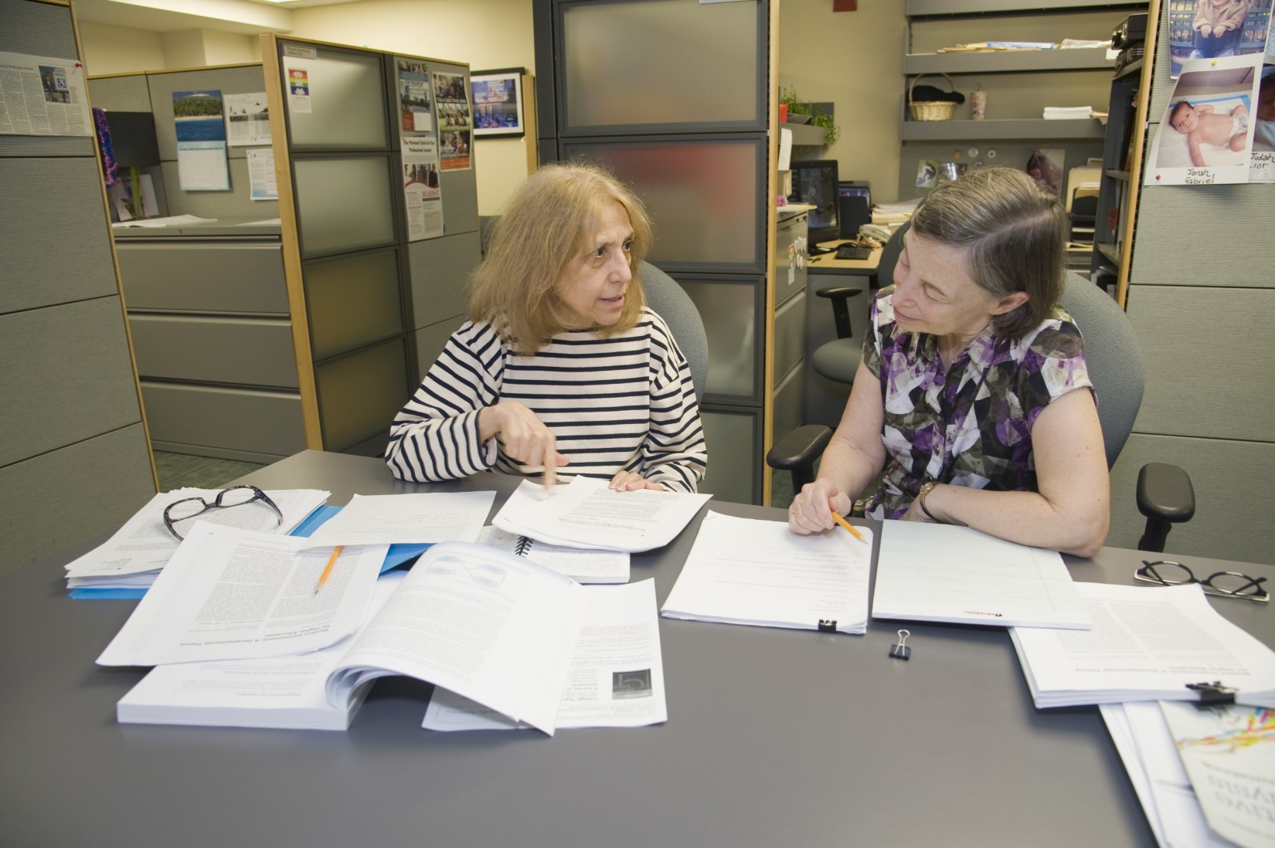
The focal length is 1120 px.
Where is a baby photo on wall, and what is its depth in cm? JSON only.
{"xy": [1208, 123], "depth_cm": 204.3}
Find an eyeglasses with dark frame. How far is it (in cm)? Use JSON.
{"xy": [1208, 585], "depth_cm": 111.5}
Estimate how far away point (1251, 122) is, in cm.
199.1
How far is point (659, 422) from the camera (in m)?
1.638
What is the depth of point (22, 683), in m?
1.024
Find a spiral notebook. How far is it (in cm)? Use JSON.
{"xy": [561, 556], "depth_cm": 120.3}
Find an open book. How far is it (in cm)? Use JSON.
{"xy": [419, 638], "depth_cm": 96.7}
